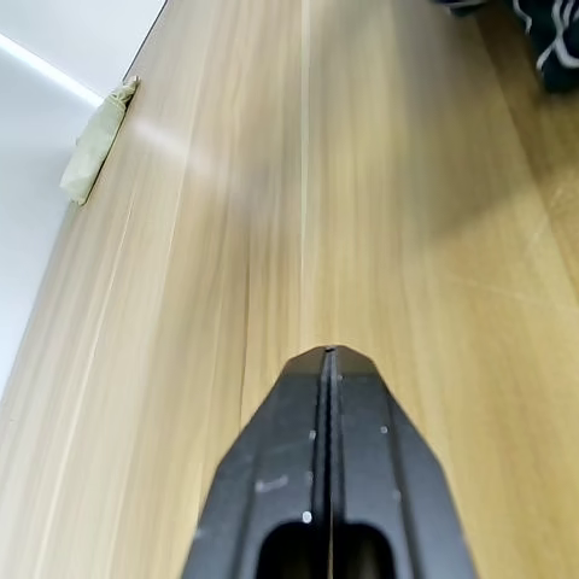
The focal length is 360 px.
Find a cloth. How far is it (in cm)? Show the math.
Pixel: (94, 144)
Edges: (70, 196), (121, 84)
Size in the image = sqrt((121 - 70)**2 + (196 - 84)**2) = 123 px
True size ~ 21.0 cm
Depth = focal length * true size / size in the image = 360 * 21.0 / 123 = 61.5 cm
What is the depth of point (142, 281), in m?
0.340
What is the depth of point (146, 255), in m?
0.354
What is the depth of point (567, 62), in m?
0.101
